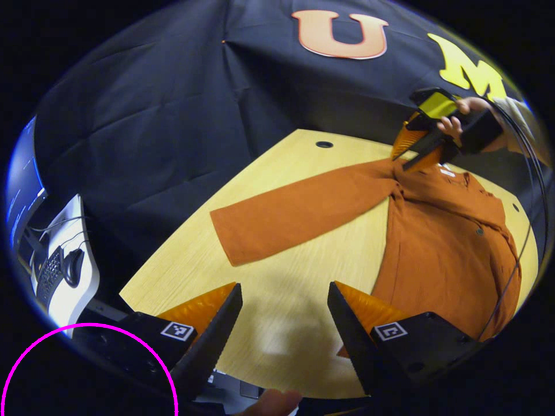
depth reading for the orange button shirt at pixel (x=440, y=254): 20 centimeters
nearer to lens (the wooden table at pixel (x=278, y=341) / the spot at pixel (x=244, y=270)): the wooden table at pixel (x=278, y=341)
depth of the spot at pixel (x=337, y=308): 11 centimeters
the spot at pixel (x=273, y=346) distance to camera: 14 centimeters
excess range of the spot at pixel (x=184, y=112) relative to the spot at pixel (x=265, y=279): 27 centimeters
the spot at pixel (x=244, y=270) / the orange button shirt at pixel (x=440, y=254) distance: 30 centimeters
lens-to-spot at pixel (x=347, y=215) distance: 28 centimeters
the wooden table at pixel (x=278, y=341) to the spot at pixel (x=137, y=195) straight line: 71 centimeters
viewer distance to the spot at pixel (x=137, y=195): 56 centimeters
